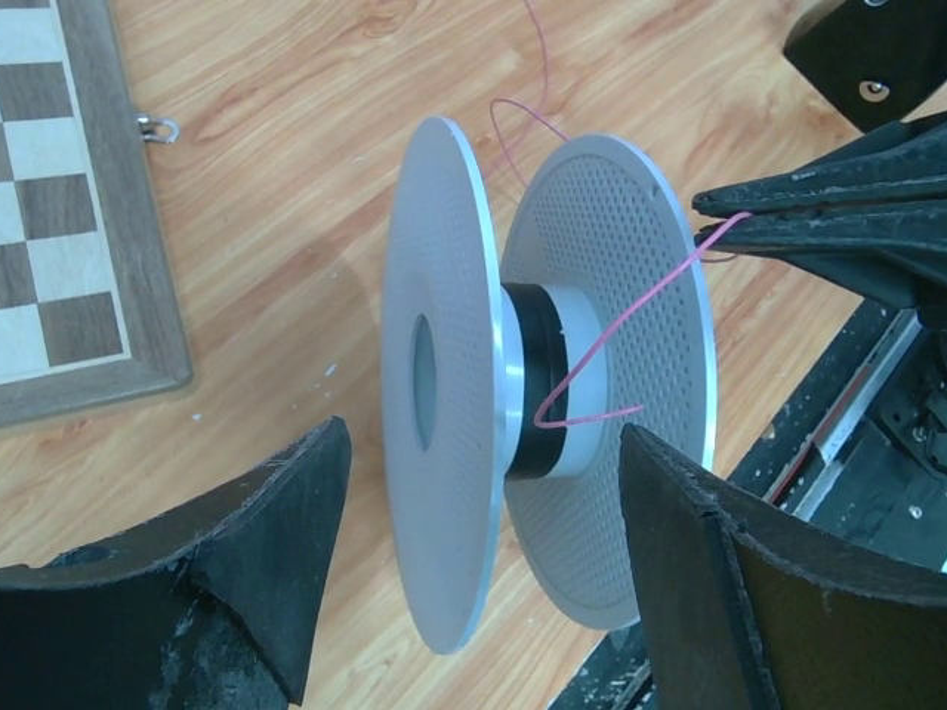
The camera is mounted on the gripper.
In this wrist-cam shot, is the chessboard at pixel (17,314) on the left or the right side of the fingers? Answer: Left, as far as I can tell.
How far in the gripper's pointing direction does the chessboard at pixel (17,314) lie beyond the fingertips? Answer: Looks like 113mm.
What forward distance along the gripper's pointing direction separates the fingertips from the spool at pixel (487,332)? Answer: Looks like 30mm.
